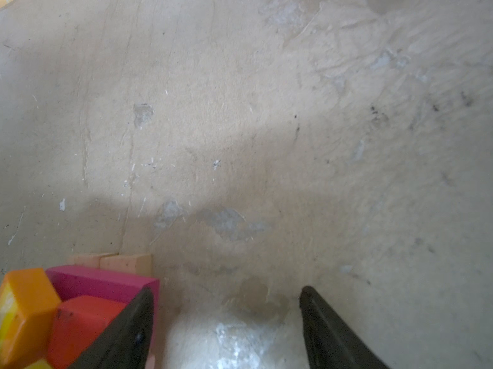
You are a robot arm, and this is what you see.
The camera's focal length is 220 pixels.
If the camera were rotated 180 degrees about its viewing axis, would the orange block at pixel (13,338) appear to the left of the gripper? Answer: no
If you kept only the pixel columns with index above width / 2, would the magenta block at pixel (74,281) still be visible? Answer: no
